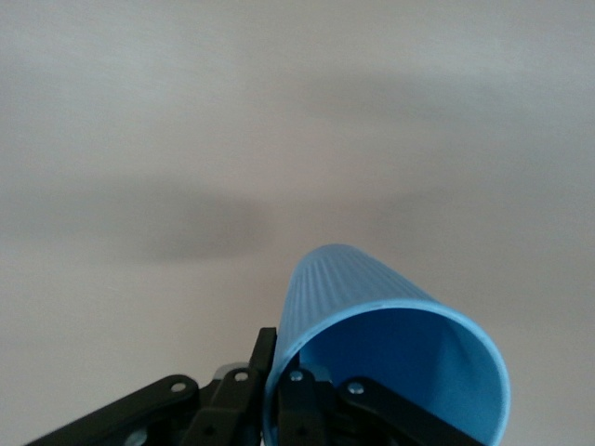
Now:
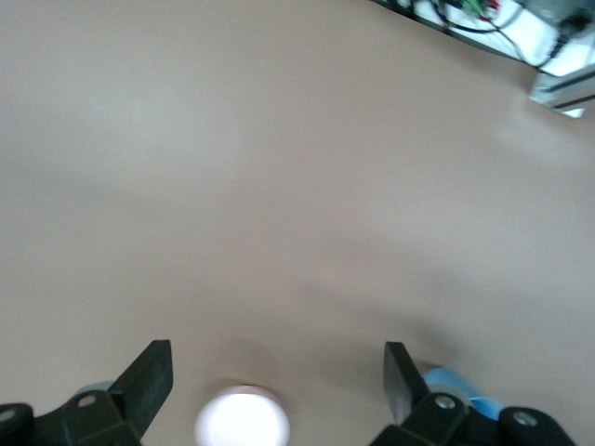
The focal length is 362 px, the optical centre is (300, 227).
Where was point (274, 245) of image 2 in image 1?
[355, 211]
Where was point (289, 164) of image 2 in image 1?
[347, 67]
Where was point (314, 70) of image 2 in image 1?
out of view
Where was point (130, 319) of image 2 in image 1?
[180, 368]
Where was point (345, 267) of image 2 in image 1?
[471, 209]
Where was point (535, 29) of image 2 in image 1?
out of view
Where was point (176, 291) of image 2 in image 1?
[228, 318]
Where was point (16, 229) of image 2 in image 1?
out of view
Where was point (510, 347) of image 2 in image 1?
out of view
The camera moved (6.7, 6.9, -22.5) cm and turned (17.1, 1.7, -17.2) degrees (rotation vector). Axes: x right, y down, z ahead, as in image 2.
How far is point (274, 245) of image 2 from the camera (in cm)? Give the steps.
Match in image 1: (355, 211)
Lens distortion: small
Corrected for the turn = (355, 211) rotated by (-17.1, -1.7, 17.2) degrees = (332, 336)
Disparity in y = 336 - 245 = 91 px
Pixels from centre = 336 - 227 = 109 px
Depth = (focal length · move down - pixels from centre · move ahead) / disparity = (362 · 6.9 - 109 · (-22.5)) / 91 = (2497.8 - (-2452.5)) / 91 = 4950.3 / 91 = 54.4 cm
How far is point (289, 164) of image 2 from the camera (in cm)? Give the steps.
Match in image 1: (347, 67)
Lens distortion: small
Corrected for the turn = (347, 67) rotated by (-17.1, -1.7, 17.2) degrees = (359, 200)
Disparity in x = 359 - 289 = 70 px
Pixels from centre = 359 - 300 = 59 px
Depth = (focal length · move right - pixels from centre · move ahead) / disparity = (362 · 6.7 - 59 · (-22.5)) / 70 = (2425.4 - (-1327.5)) / 70 = 3752.9 / 70 = 53.6 cm
